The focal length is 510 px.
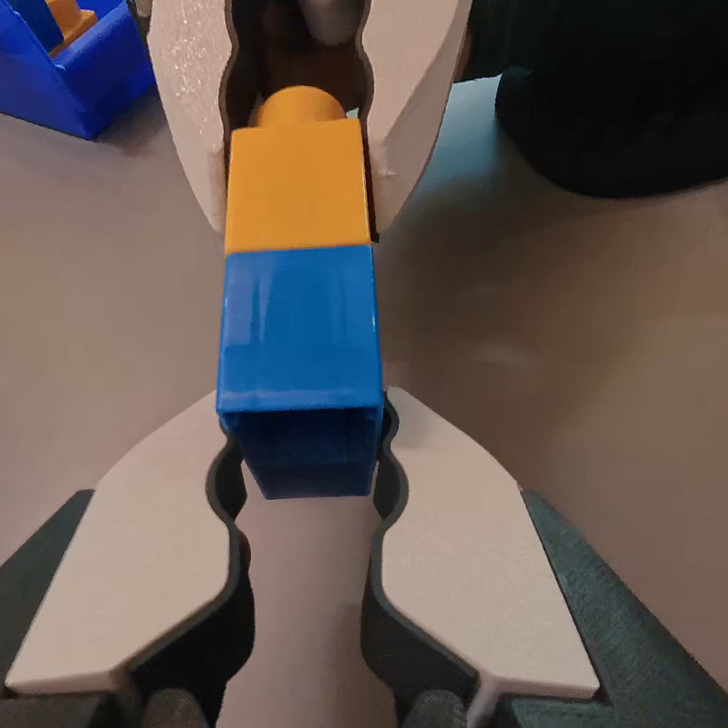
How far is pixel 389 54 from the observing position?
133mm

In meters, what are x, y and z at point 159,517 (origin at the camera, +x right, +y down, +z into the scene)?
(-0.035, 0.026, 0.079)

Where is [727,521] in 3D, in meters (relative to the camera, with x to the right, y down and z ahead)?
(0.123, 0.056, 0.182)

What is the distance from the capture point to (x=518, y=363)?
0.225 m

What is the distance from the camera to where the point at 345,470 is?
12.4cm

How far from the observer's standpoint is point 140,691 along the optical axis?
55 mm

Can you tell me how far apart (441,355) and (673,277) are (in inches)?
4.18

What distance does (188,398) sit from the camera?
0.226m

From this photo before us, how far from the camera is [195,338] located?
245 millimetres

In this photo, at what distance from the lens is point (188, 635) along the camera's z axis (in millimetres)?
60

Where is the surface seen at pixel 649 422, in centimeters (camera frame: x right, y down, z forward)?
(10.7, 2.5, 20.5)

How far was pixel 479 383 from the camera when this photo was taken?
0.722ft

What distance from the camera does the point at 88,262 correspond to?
11.07 inches
